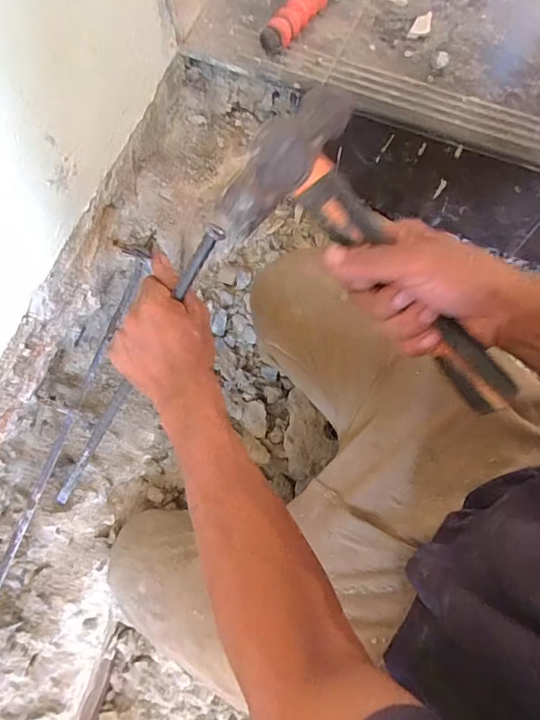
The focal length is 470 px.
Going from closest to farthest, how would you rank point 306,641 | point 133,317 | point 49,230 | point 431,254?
point 306,641 < point 431,254 < point 133,317 < point 49,230

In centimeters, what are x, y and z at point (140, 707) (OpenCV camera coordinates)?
(-20.9, 56.3, 76.3)

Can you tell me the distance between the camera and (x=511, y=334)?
33.0 cm

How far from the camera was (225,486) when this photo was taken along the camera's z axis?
1.101 ft

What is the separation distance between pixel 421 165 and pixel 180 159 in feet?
1.001

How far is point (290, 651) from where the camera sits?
0.258 meters

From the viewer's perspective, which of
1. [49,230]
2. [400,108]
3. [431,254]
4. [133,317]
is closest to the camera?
[431,254]

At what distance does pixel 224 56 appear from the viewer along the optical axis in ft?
1.870

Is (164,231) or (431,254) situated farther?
(164,231)

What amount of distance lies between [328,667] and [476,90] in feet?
1.962

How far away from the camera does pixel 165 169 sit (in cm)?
60.6

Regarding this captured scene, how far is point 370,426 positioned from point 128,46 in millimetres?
465

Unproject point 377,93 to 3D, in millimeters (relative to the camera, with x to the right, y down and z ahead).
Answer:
(124, -308, 544)

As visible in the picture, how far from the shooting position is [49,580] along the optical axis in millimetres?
578

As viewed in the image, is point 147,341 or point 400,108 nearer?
point 147,341

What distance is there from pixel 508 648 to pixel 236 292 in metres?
0.537

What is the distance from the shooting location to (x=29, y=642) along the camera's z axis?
22.33 inches

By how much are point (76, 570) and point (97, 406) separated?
0.682 ft

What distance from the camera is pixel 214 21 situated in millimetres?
581

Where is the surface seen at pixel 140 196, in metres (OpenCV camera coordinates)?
(-0.166, -0.209, 0.603)

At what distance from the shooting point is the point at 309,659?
25.5cm

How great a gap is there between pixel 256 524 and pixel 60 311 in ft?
1.153

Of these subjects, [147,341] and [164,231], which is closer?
[147,341]
